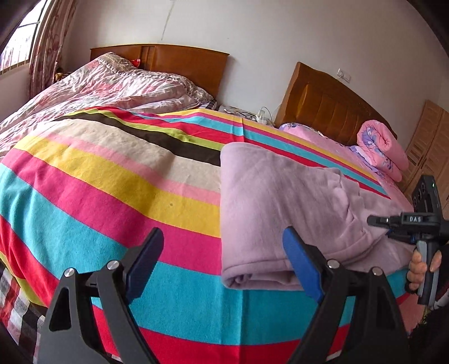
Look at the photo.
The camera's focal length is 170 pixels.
What's the depth of the striped multicolour bedsheet seen at (112, 195) in this frame? -> 156 millimeters from the camera.
How far does the camera sit from the wooden headboard seen at (331, 108)? -> Its depth is about 1289 millimeters.
What distance separates the striped multicolour bedsheet seen at (112, 195) from the wooden headboard seen at (331, 108)? -> Around 1749 millimeters, point to point.
How far is the spot at pixel (347, 85) from where the picture was taken? -> 1222 millimeters.
Which is at a greater distance from the camera, the spot at pixel (344, 71) or the spot at pixel (85, 186)? -> The spot at pixel (344, 71), it's more distant.
